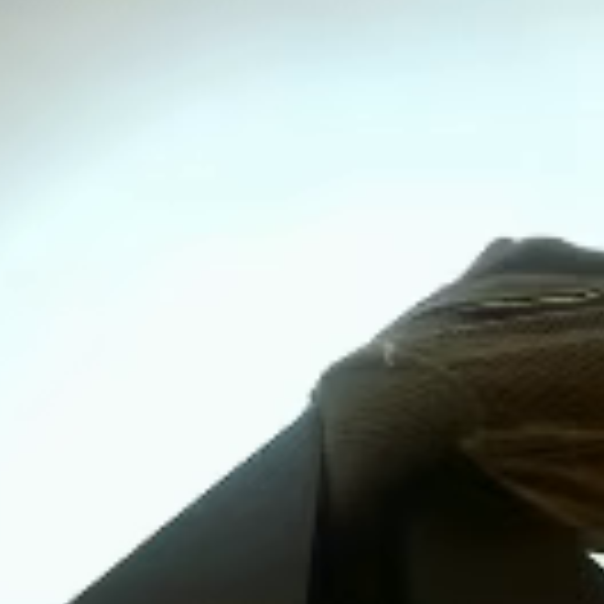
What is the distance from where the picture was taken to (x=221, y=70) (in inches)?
20.81

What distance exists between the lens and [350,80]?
1.768 ft

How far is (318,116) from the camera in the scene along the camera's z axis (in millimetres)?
540

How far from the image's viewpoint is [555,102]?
547 millimetres

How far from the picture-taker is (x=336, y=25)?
0.531m

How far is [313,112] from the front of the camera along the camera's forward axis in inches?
21.25
